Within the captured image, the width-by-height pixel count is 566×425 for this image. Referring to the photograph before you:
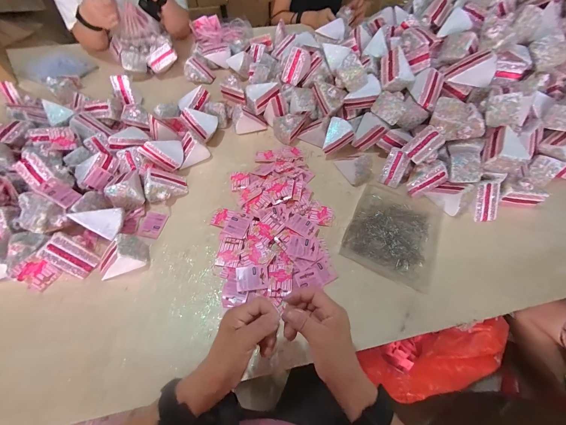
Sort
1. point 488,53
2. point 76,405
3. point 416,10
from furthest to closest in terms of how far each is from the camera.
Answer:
point 416,10 → point 488,53 → point 76,405

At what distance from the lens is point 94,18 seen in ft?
2.516

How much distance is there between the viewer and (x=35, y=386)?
0.426 m

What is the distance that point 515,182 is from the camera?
0.584 metres

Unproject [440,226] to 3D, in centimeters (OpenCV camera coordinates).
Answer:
(34.2, 3.1, 54.9)

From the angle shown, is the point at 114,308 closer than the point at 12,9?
Yes

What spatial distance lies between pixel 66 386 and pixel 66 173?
0.407 metres

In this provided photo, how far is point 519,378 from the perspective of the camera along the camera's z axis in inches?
40.45

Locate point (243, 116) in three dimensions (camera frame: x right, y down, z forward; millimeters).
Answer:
(-106, -258, 679)

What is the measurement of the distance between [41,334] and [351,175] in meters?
0.697

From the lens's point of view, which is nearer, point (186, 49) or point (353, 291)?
point (353, 291)

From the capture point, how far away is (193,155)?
2.073ft

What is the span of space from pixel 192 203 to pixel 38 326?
0.359 m

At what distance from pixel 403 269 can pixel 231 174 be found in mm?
449

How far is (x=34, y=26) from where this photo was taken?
162.3 centimetres

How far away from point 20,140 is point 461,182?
1.033m

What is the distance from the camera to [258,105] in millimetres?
683

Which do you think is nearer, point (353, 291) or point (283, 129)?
point (353, 291)

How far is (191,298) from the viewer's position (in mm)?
485

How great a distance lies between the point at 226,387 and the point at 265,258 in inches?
9.79

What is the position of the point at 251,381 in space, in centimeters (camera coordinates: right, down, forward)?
(-12.9, 70.4, 105.7)

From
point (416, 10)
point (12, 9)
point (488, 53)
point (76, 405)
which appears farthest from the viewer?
point (12, 9)

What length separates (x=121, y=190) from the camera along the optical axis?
1.726ft
